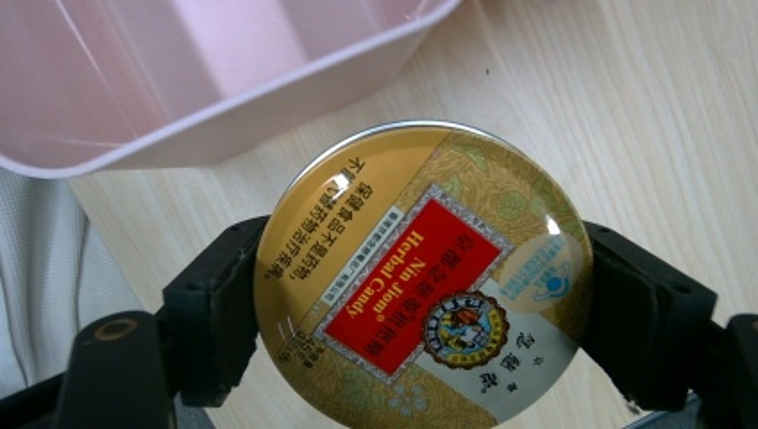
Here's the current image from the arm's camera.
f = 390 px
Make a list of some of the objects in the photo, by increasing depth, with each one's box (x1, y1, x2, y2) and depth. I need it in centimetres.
- pink plastic bin: [0, 0, 459, 177], 22.2 cm
- white fabric: [0, 168, 139, 399], 29.6 cm

